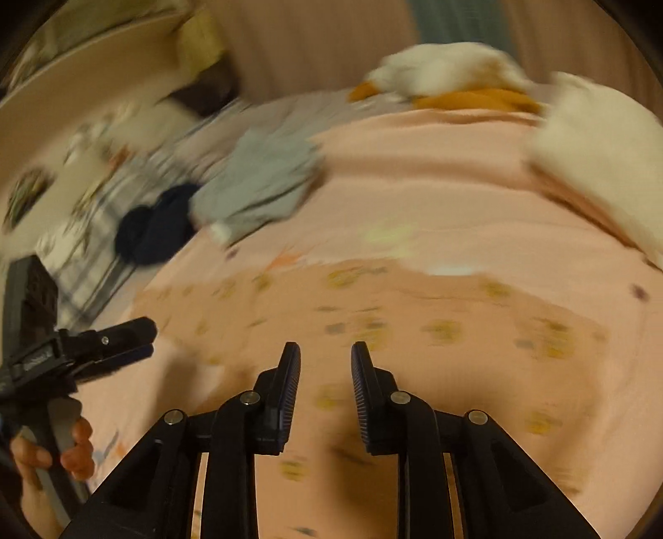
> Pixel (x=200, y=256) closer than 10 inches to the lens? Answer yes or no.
no
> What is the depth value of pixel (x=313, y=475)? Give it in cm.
It's roughly 16 centimeters from the lens.
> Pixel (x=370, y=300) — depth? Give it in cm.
The camera is 26 centimeters from pixel (x=370, y=300).
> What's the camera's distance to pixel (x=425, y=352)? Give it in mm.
206 millimeters from the camera.
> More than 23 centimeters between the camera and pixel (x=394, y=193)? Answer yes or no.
yes
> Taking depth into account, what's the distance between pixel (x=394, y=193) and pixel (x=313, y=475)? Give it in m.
Around 0.40 meters.
